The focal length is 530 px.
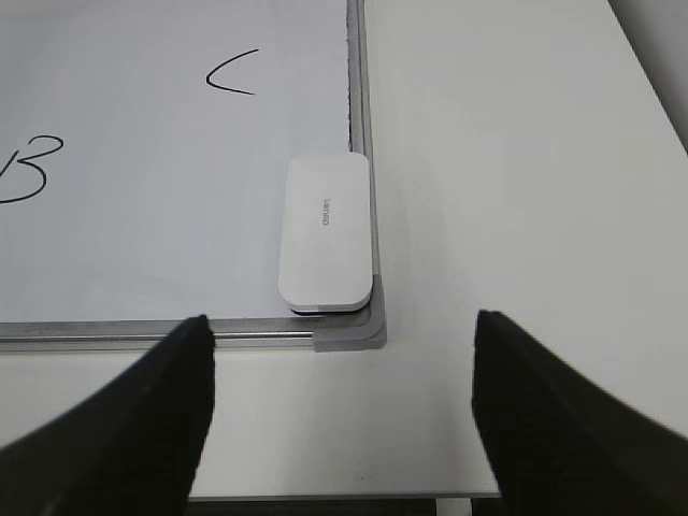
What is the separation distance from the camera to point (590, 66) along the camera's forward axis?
0.501m

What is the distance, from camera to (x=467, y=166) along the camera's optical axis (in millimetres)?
434

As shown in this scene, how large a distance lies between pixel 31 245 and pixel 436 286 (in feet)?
0.974

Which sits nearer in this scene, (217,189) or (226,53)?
(217,189)

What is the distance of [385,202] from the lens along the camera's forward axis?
41.4 centimetres

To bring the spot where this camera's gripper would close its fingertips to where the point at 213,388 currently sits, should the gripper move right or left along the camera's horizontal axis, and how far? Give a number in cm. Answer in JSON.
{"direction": "left", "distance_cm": 2.9}

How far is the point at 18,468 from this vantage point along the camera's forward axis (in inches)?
2.60

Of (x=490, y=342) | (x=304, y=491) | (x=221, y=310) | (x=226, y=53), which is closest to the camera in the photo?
(x=490, y=342)

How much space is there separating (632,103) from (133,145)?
0.436 meters

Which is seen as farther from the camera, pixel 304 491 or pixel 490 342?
pixel 304 491

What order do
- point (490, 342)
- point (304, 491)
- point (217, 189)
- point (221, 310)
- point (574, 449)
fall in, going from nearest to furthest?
point (574, 449) < point (490, 342) < point (304, 491) < point (221, 310) < point (217, 189)

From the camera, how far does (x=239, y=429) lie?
31.6 cm

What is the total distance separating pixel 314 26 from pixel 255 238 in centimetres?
26.9

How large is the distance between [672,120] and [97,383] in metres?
0.522

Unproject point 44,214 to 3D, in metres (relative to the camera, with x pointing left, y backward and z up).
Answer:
(0.232, -0.409, 0.019)

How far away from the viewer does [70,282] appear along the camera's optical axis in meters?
0.370

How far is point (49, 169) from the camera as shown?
1.437 ft

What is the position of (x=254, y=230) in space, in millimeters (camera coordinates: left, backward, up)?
(69, -393, 6)

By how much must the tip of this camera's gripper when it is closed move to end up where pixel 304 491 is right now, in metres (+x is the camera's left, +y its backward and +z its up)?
(0.022, -0.175, -0.116)

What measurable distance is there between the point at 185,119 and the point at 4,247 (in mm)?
174

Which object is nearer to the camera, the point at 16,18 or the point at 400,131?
the point at 400,131

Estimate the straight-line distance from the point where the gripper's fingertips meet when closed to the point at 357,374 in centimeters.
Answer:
22.1

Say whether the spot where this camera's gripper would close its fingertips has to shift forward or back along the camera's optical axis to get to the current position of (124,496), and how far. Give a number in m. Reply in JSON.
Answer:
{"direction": "back", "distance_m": 0.046}

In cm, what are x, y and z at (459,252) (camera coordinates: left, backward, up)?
(-8.3, -38.5, -1.0)

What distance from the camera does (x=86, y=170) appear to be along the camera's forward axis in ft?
1.429

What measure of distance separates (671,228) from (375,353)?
240 millimetres

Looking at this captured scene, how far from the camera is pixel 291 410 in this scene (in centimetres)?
32.2
